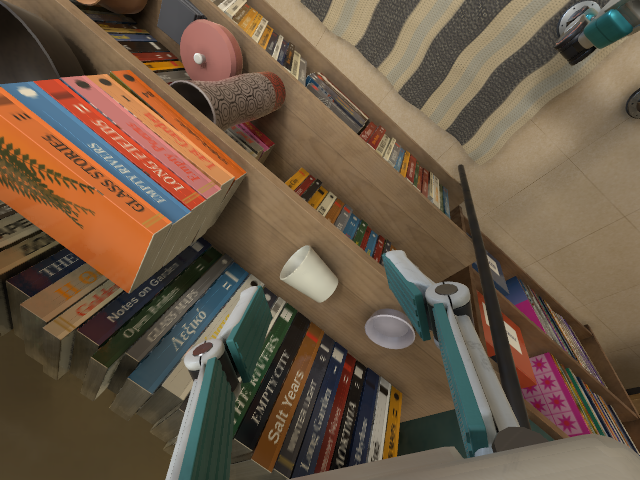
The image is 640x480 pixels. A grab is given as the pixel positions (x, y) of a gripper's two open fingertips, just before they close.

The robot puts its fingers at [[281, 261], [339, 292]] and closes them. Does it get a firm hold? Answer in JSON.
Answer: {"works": true}

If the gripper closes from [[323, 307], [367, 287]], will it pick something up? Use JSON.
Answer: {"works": false, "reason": "misses"}

